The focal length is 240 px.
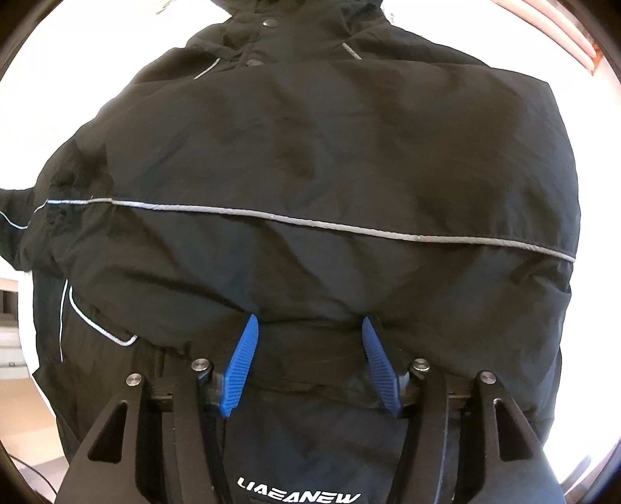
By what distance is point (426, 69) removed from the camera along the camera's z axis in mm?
144

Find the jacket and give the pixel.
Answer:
(311,154)

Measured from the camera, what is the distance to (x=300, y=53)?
205mm
